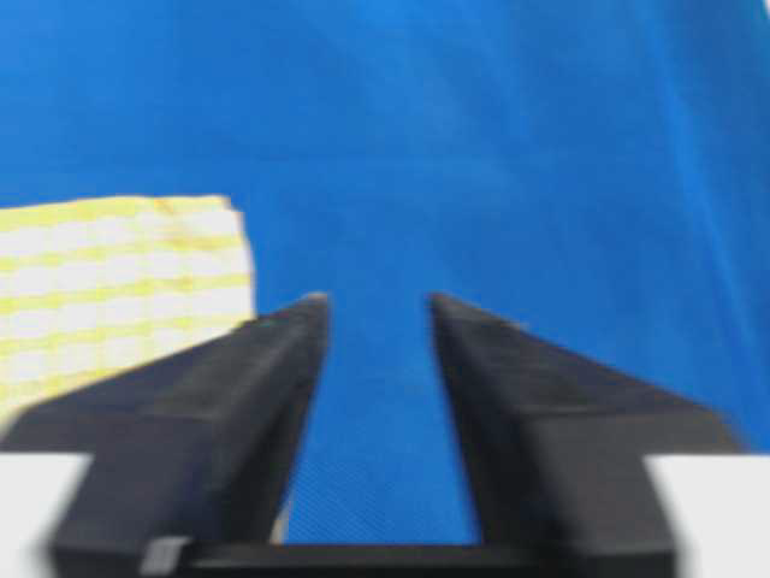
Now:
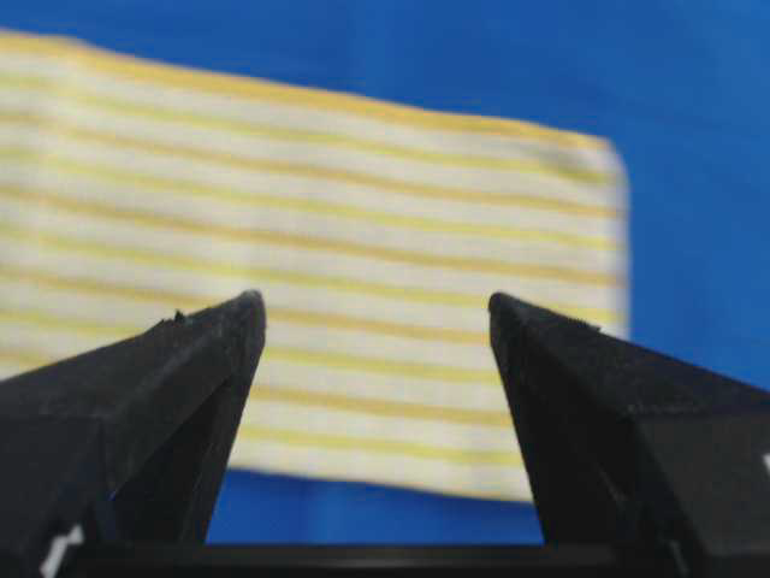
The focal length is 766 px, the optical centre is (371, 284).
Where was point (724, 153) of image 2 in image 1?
[373, 178]
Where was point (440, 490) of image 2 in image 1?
out of view
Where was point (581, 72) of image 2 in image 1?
[191, 124]
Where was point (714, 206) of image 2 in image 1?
[368, 241]
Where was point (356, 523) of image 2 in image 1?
out of view
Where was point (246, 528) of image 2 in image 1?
out of view
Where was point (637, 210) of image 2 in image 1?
[275, 267]
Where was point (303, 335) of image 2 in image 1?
out of view
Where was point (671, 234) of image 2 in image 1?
[321, 285]
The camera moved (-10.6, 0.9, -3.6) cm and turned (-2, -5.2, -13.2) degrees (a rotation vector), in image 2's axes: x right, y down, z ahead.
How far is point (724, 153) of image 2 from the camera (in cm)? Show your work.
Match in image 1: (373, 178)
Lens distortion: small
With the camera's turn undone = (373, 178) rotated by (2, 5.2, 13.2) degrees = (470, 161)
Shift in x = 470 − 724 = -254 px
Pixels from centre = 470 − 371 = 99 px
Depth = (focal length × move right − pixels from centre × move ahead) / shift = (766 × (-10.6) − 99 × (-3.6)) / (-254) = (-8119.6 − (-356.4)) / (-254) = -7763.2 / (-254) = 30.6 cm
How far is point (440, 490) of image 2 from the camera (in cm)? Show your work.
Match in image 1: out of view, so can't triangulate
Depth by eye ≈ 24.9 cm
